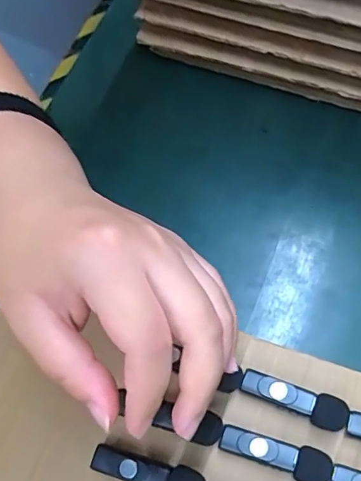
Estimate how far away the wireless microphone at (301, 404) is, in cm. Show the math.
Opposite edges: (241, 377), (348, 419)
Physical span parallel to the image plane ≈ 6.9 cm
Apparent span = √((348 − 241)² + (419 − 377)²) = 115 px
Focal length ≈ 480 px
Depth = focal length × physical span ÷ apparent span = 480 × 6.9 ÷ 115 = 28.8 cm
